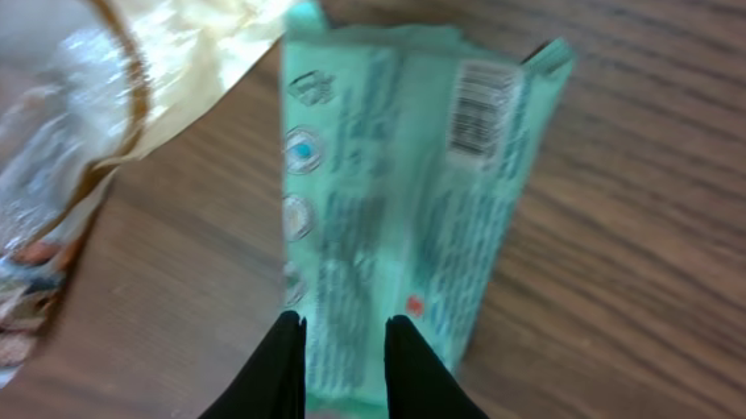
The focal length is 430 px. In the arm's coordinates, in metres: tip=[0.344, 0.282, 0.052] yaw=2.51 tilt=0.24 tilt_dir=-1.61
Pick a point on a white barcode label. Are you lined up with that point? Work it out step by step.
White barcode label: pixel (488, 84)
Spot straight below the gripper: (373, 270)
Gap right in the picture ≈ 0.030 m
Gap up in the picture ≈ 0.054 m
Picture right, in the arm's axes = (cos(yaw), sin(yaw)) = (cos(2.51), sin(2.51)) = (-0.807, 0.590)
Picture up, in the arm's axes = (-sin(yaw), cos(yaw)) = (-0.590, -0.807)
Move = gap right × picture right + gap up × picture up = 0.030 × (-0.807, 0.590) + 0.054 × (-0.590, -0.807) = (-0.056, -0.026) m
Target = tip + move = (0.344, 0.282) + (-0.056, -0.026) = (0.288, 0.256) m
Length of the move = √((-0.056)² + (-0.026)²) = 0.062 m
Lined up (within 0.02 m)? 0.062 ≥ 0.02, so no
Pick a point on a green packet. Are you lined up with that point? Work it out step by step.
Green packet: pixel (418, 113)
Spot straight below the gripper: (373, 270)
Gap right in the picture ≈ 0.012 m
Gap up in the picture ≈ 0.046 m
Picture right, in the arm's axes = (cos(yaw), sin(yaw)) = (cos(2.51), sin(2.51)) = (-0.807, 0.590)
Picture up, in the arm's axes = (-sin(yaw), cos(yaw)) = (-0.590, -0.807)
Move = gap right × picture right + gap up × picture up = 0.012 × (-0.807, 0.590) + 0.046 × (-0.590, -0.807) = (-0.037, -0.030) m
Target = tip + move = (0.344, 0.282) + (-0.037, -0.030) = (0.307, 0.252) m
Length of the move = √((-0.037)² + (-0.030)²) = 0.048 m
Lined up (within 0.02 m)? 0.048 ≥ 0.02, so no
